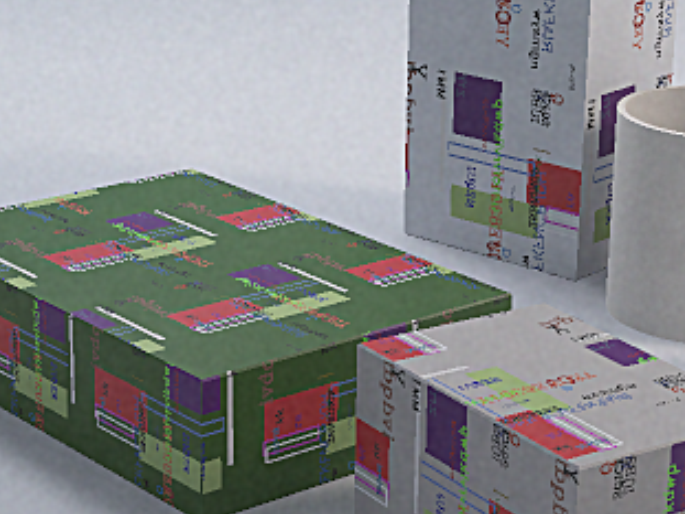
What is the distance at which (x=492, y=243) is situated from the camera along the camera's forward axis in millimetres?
982

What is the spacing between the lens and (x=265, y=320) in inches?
29.86

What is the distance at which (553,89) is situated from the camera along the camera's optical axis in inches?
36.97

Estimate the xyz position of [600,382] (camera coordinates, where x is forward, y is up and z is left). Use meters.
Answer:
(0.670, -0.038, -0.079)

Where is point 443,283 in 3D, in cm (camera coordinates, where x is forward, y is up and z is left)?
(79.8, -1.0, -3.7)

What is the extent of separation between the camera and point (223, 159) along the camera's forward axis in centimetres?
112.6

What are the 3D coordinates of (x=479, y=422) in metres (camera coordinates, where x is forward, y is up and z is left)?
(0.648, -0.049, -0.040)

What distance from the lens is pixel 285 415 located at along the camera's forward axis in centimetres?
73.3

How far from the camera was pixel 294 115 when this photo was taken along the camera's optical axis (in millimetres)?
1210

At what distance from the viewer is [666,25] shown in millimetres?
966

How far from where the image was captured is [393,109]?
1227 millimetres

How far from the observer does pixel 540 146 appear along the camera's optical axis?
951 millimetres
